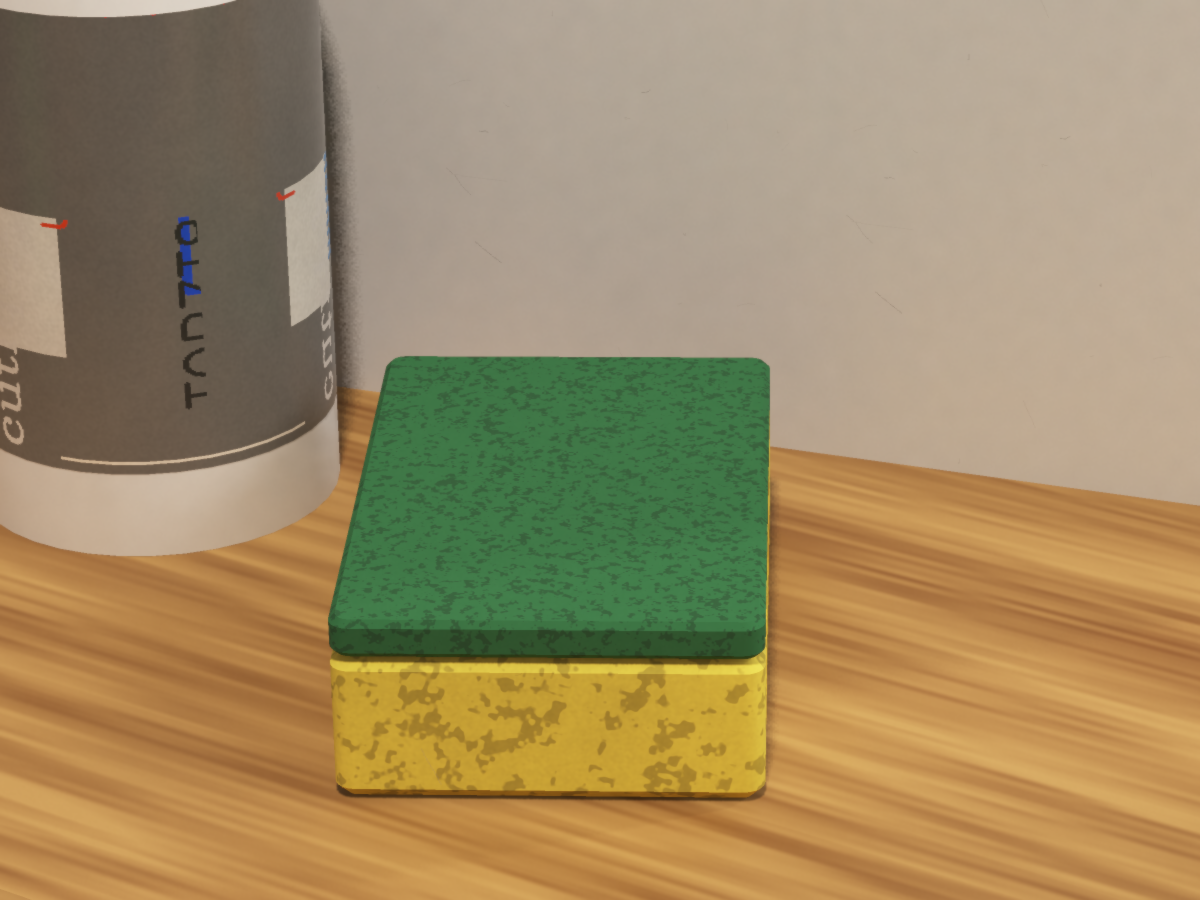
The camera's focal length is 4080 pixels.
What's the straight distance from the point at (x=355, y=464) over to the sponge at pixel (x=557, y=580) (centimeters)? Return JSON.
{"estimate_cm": 11.5}

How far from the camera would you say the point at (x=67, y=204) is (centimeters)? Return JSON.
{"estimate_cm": 65.2}

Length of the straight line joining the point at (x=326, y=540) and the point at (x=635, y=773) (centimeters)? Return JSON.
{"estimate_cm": 10.3}

